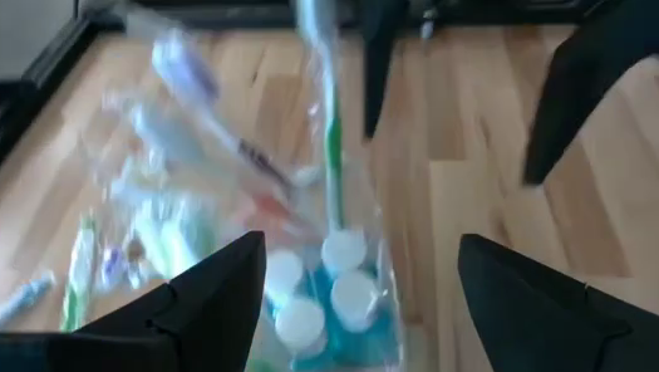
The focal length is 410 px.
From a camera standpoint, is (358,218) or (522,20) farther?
(522,20)

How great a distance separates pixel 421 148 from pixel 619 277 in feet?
0.569

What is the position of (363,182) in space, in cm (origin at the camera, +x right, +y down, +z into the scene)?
(2.9, -0.3, 34.6)

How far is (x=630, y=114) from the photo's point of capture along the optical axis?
0.366m

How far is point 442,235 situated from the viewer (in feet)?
1.017

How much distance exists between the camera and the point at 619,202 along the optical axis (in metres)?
0.313

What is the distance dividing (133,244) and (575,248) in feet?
1.105

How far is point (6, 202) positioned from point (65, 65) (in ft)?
0.625

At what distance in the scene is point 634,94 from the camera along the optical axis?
0.380m

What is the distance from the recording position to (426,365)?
0.256 meters

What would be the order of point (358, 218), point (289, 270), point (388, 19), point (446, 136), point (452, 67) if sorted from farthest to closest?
point (452, 67), point (446, 136), point (358, 218), point (289, 270), point (388, 19)

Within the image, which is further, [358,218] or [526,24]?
[526,24]

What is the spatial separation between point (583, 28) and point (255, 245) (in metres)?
0.154

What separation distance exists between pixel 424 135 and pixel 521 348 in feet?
1.012

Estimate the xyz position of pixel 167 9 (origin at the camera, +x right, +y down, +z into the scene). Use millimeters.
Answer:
(-208, -226, 516)

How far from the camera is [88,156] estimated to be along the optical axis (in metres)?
0.390

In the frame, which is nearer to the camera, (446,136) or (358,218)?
(358,218)

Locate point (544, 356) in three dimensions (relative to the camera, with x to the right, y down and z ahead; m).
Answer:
(0.038, 0.030, 0.071)

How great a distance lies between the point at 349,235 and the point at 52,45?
19.07 inches

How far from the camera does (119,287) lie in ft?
0.990

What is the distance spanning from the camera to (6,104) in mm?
413

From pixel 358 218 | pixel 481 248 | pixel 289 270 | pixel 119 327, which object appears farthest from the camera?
pixel 358 218

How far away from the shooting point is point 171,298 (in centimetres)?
6.9
